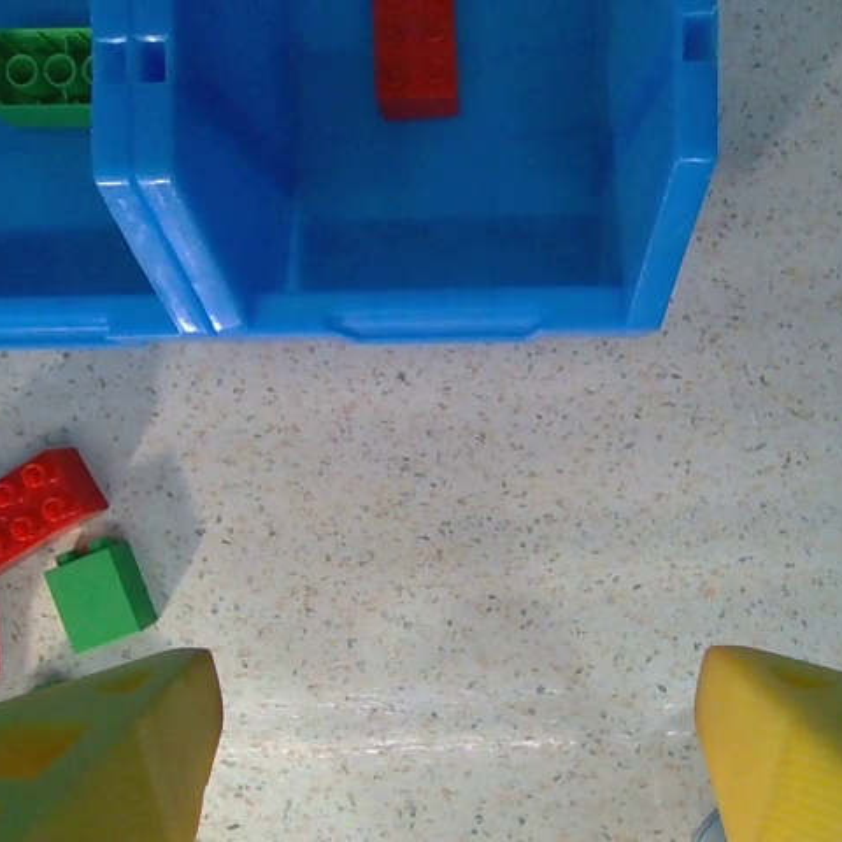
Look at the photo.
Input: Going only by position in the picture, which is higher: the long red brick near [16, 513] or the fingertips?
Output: The long red brick near [16, 513]
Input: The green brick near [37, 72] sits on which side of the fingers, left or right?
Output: Left
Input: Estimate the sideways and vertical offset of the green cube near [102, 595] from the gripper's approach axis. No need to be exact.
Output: Left by 6 inches / down by 5 inches
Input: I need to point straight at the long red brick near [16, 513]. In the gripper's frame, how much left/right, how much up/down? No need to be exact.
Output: Left by 7 inches / down by 3 inches
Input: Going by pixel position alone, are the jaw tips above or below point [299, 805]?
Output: Above
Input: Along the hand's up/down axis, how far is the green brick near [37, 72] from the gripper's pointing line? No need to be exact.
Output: Up by 3 inches
